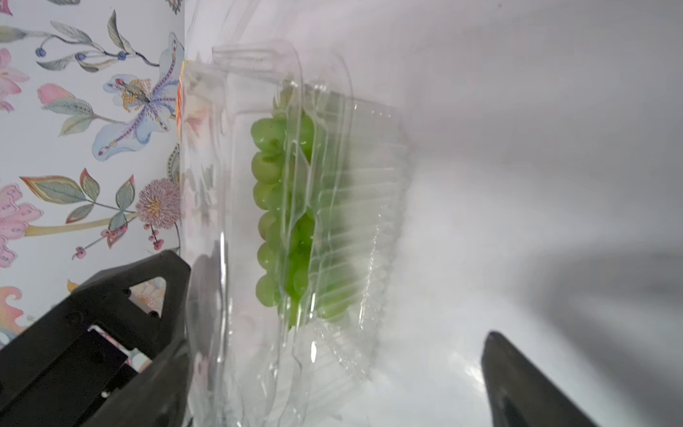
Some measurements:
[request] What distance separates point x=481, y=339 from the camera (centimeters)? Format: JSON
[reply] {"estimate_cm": 12.3}
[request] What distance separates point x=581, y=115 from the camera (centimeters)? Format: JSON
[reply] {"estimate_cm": 9.0}
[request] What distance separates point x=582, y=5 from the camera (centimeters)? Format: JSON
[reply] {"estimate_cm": 8.5}
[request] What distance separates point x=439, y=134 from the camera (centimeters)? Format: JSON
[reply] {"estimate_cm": 12.7}
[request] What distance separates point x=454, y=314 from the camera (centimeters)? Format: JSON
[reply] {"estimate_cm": 13.1}
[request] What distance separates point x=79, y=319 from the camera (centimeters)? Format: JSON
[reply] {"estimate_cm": 17.4}
